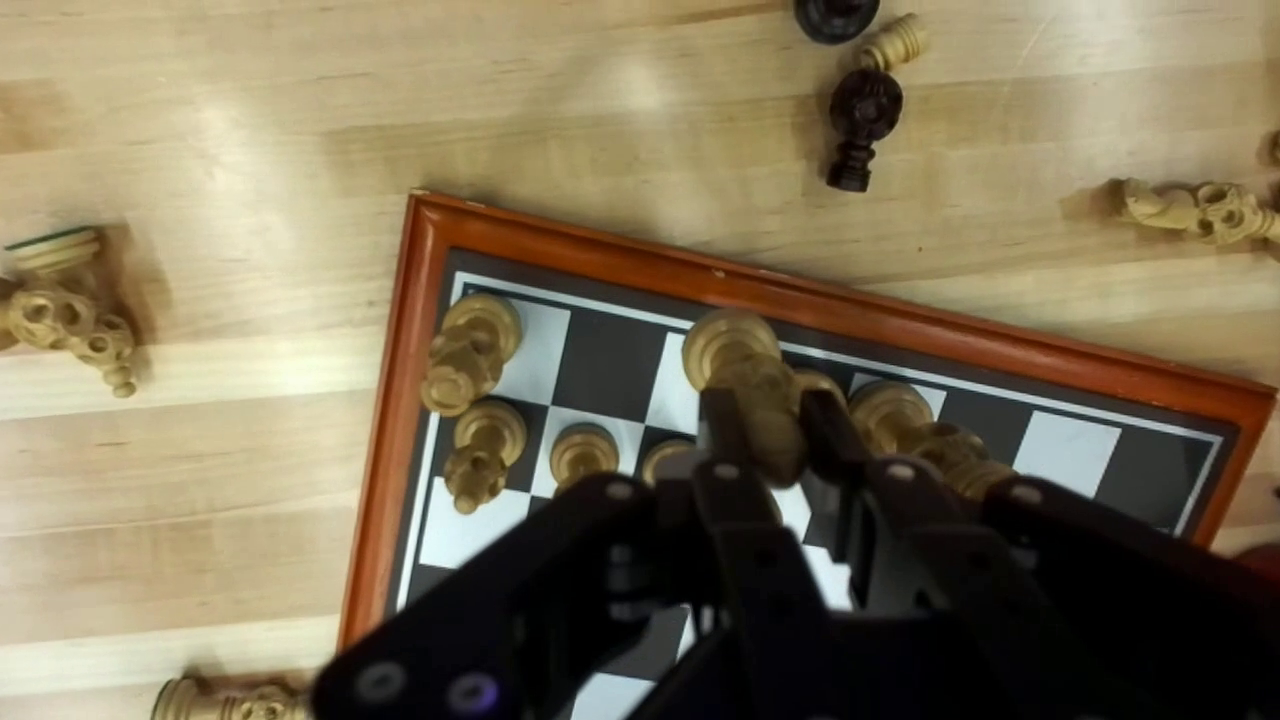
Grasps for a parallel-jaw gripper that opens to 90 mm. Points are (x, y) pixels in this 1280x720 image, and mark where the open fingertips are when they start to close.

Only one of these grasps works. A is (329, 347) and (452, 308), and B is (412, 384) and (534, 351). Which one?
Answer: B

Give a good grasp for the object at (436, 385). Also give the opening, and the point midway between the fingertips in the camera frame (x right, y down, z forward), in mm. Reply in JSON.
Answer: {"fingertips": [[455, 439], [483, 274]], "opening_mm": 58, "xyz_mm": [-57, -1, 243]}

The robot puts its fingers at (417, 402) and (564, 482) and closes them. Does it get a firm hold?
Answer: No

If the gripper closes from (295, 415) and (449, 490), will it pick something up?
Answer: No

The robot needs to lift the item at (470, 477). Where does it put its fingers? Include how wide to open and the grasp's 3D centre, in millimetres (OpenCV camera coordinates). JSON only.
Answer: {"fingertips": [[450, 413], [511, 514]], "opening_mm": 44, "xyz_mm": [-57, 37, 262]}

